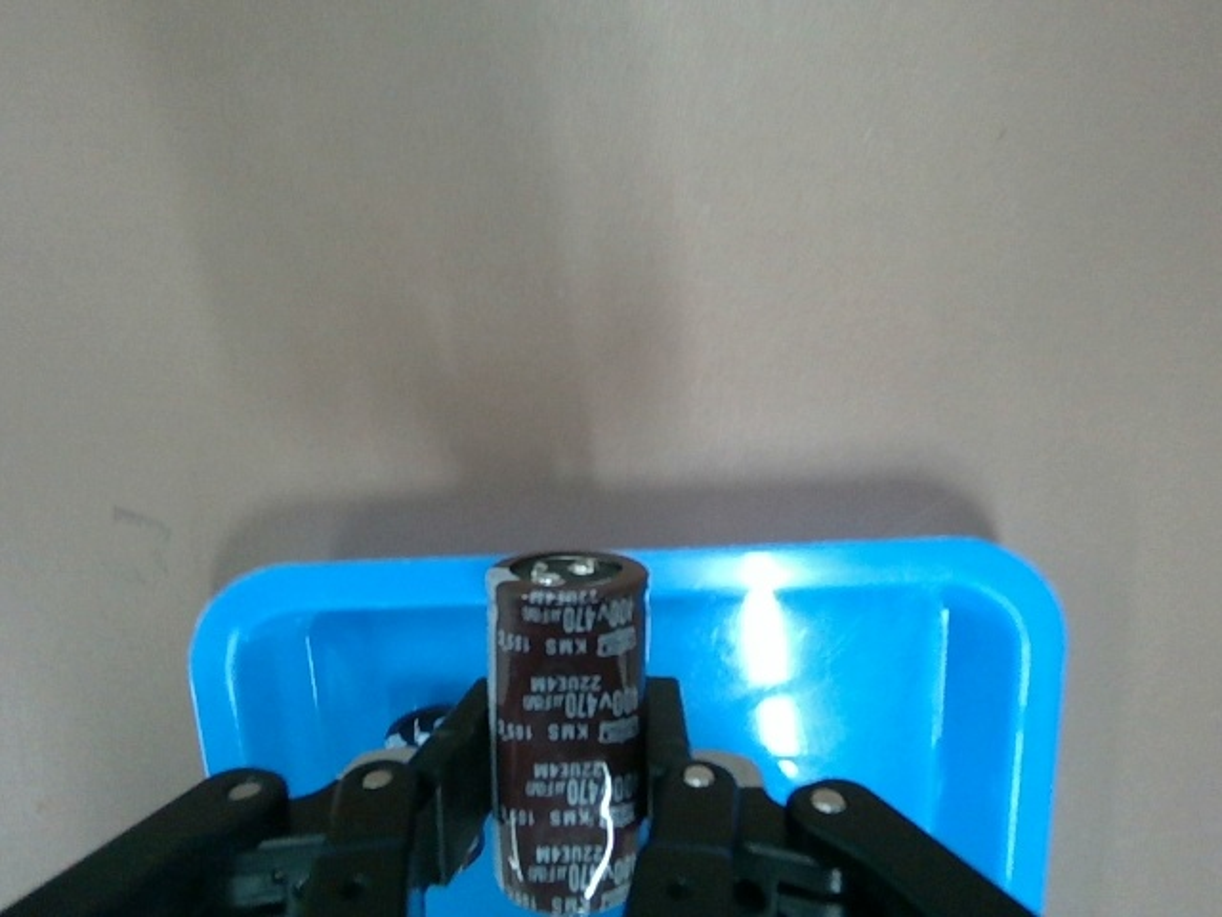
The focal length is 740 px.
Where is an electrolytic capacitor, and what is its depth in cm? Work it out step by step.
Location: (564, 738)
Endpoints: (488, 732), (641, 734)
Apparent span = √((641 − 488)² + (734 − 732)²) = 153 px
Physical span ≈ 2.7 cm
Depth = focal length × physical span ÷ apparent span = 740 × 2.7 ÷ 153 = 13.1 cm
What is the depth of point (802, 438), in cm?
23.7
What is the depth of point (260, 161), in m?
0.220
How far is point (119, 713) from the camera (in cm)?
25.8
